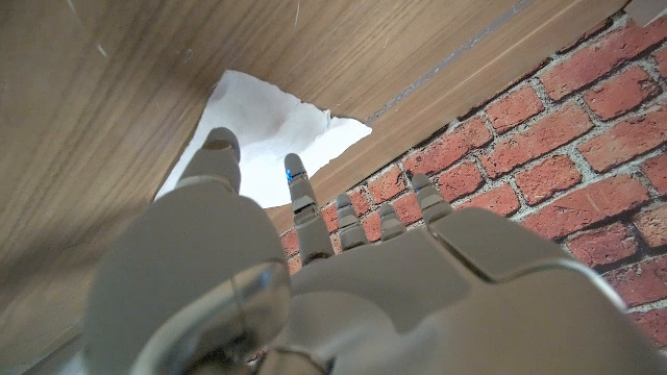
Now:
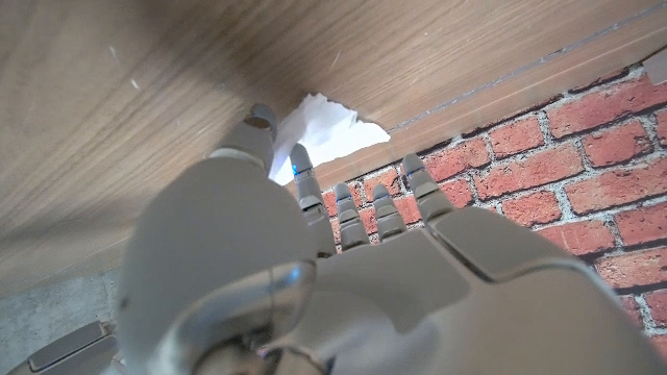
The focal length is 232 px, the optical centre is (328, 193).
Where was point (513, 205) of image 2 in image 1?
[527, 177]
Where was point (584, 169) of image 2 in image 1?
[593, 124]
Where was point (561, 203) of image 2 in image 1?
[578, 165]
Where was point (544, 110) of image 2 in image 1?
[536, 77]
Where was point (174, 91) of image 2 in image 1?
[144, 60]
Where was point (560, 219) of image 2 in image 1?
[581, 181]
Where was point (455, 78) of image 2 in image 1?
[429, 37]
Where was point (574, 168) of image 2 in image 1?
[583, 126]
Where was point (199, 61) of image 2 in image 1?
[160, 19]
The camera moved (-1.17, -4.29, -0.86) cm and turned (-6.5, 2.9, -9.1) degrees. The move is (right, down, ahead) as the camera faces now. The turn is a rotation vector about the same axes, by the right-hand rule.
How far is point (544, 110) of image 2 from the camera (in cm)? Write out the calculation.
Same point in image 1: (536, 77)
Lens distortion: small, but non-square pixels can throw off triangulation
Depth by eye ≈ 45.2 cm
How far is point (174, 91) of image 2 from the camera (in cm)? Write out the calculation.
Same point in image 1: (144, 60)
Lens distortion: small, but non-square pixels can throw off triangulation
Depth by eye ≈ 11.2 cm
